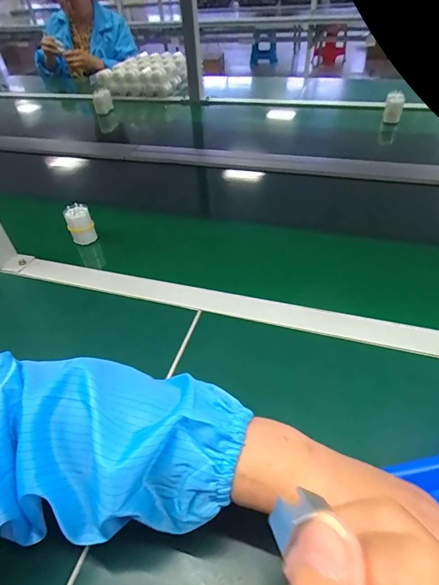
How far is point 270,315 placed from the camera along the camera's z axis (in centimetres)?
45.0

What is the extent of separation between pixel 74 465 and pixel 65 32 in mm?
2035

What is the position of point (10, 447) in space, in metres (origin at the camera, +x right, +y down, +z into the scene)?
(-0.133, 0.099, 0.225)

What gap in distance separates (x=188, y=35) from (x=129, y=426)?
1242 mm

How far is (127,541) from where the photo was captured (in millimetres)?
290

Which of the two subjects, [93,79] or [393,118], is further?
[93,79]

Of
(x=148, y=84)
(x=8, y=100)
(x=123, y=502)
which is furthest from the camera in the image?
(x=8, y=100)

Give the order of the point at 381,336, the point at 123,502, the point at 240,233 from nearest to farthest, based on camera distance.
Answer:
the point at 123,502, the point at 381,336, the point at 240,233

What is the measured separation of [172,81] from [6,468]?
1.338m

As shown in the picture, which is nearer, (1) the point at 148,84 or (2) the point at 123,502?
(2) the point at 123,502

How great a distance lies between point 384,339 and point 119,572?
0.352 m

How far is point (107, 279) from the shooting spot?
0.532m

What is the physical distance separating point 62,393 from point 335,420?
0.320 meters

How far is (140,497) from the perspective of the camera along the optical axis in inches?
9.04

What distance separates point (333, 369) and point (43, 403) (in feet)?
1.040

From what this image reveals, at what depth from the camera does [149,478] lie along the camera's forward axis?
23.4 centimetres

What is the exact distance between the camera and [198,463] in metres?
0.220

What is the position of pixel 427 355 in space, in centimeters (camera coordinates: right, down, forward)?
(24.0, 7.3, 40.7)

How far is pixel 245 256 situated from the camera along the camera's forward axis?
941 millimetres

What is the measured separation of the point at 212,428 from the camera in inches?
8.71

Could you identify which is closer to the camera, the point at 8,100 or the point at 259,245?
the point at 259,245

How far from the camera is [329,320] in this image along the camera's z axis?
17.55 inches

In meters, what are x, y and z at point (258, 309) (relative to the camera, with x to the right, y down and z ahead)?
(0.051, 0.023, 0.461)
